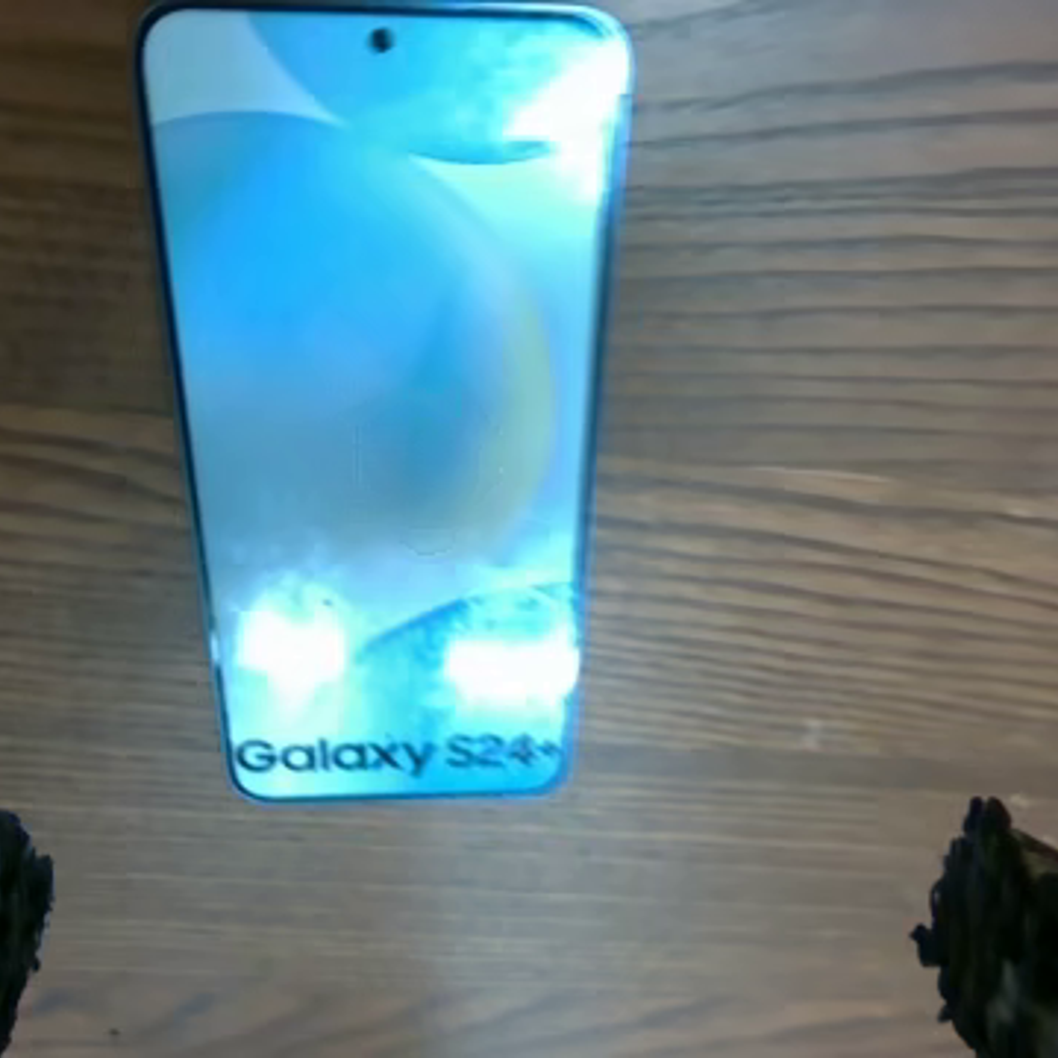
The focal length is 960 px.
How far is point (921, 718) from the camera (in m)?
0.227
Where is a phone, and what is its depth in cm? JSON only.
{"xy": [380, 142], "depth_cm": 14.7}
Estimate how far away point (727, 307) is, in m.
0.176
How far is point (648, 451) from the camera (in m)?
0.188
